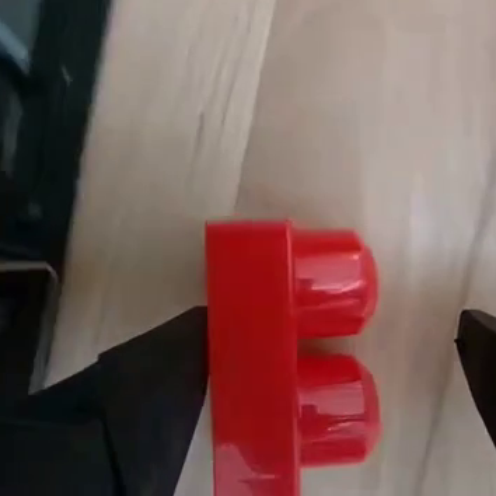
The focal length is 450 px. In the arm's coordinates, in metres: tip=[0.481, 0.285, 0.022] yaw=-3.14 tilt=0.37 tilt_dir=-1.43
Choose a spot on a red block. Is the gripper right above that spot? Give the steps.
Red block: pixel (290, 357)
Going straight down, the gripper lands at: (344, 321)
Error right in the image ≈ -0.011 m
Error up in the image ≈ -0.002 m
Image right, in the arm's axes = (cos(yaw), sin(yaw)) = (cos(-3.14), sin(-3.14)) = (-1.000, -0.002)
Image up, in the arm's axes = (-sin(yaw), cos(yaw)) = (0.002, -1.000)
Move = error right · image right + error up · image up = -0.011 · (-1.000, -0.002) + (-0.002) · (0.002, -1.000) = (0.011, 0.002) m
Goal = tip + move = (0.481, 0.285) + (0.011, 0.002) = (0.492, 0.287) m
Distance to move = √(0.011² + 0.002²) = 0.011 m
Lined up (within 0.02 m)? 0.011 < 0.02, so yes
